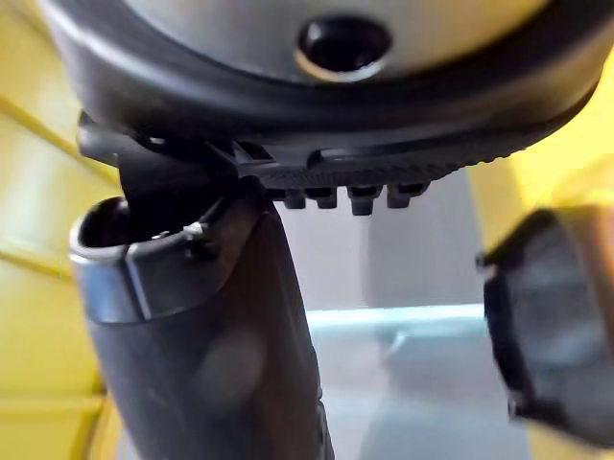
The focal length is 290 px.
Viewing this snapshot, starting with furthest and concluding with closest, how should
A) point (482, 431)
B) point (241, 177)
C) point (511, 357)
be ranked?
point (482, 431) → point (511, 357) → point (241, 177)

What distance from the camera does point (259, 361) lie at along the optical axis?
0.058m

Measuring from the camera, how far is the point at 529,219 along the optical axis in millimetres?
114

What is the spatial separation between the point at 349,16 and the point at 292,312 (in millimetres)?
60

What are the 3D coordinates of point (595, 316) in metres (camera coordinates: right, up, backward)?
(0.087, -0.025, -0.089)

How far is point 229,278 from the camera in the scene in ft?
0.185

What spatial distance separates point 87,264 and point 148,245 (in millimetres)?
12

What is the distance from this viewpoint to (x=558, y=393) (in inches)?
3.96

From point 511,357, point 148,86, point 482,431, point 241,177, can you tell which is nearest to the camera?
point 148,86

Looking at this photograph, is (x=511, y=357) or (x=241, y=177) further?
(x=511, y=357)

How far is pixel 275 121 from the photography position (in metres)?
0.052

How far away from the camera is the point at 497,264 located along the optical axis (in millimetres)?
135

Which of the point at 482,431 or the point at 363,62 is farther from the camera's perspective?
the point at 482,431

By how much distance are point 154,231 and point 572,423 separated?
138 millimetres

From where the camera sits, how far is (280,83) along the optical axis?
0.158 ft

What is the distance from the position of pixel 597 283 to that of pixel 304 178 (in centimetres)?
9.7

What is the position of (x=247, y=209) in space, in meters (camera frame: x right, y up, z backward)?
(-0.015, 0.006, -0.066)

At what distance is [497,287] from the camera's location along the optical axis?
132mm

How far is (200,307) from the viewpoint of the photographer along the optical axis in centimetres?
5.1

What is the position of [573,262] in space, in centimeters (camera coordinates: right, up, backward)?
(8.8, -0.8, -9.8)

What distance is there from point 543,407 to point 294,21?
0.469 feet

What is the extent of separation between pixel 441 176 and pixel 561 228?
0.060 meters

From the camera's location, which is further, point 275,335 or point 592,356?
point 592,356
